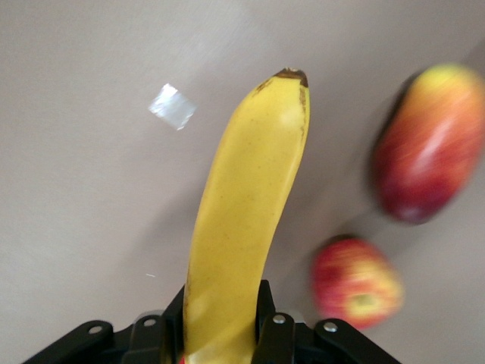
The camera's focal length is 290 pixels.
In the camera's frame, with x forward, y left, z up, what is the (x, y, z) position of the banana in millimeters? (105, -6, 14)
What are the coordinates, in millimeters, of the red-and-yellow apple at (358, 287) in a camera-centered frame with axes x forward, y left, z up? (231, -89, -81)
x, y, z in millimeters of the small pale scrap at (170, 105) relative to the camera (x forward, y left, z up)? (235, 59, 64)
